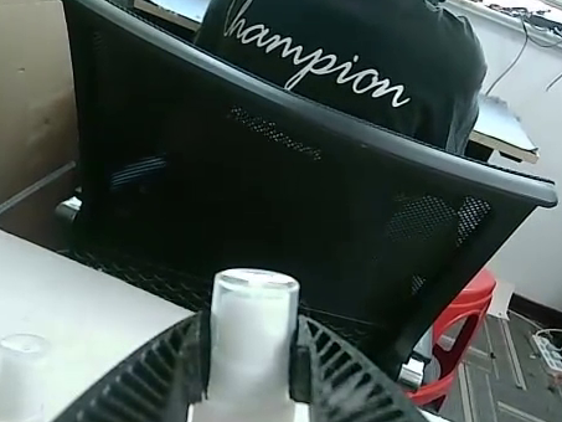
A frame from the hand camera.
[INFO] point (13, 40) distance from lens: 110 cm.
[INFO] the thin dip tube @ (253, 354) depth from viewpoint: 13 cm.
[INFO] point (397, 181) distance to camera: 51 cm.
[INFO] point (494, 32) distance to camera: 196 cm.
